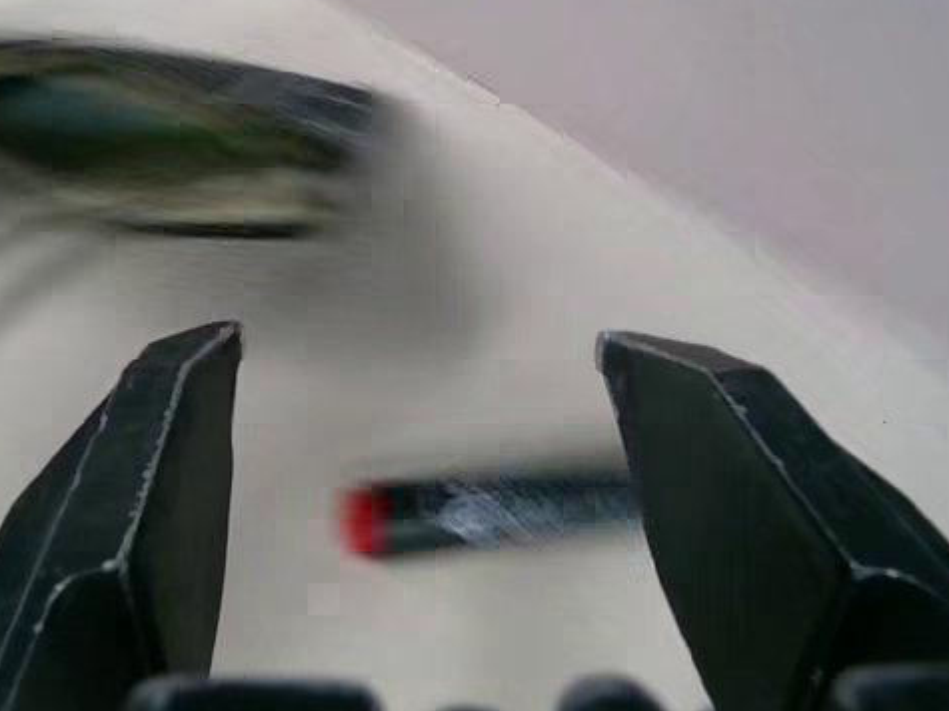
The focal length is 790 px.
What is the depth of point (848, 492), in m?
0.063
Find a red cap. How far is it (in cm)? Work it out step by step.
Pixel: (364, 508)
Endpoints: (364, 488), (364, 554)
Size in pixels = 554 − 488 = 66 px
Actual size ≈ 1.5 cm
Distance = focal length × actual size ÷ size in pixels = 790 × 1.5 ÷ 66 = 18.0 cm
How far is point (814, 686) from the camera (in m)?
0.062
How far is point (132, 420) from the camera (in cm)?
7.0
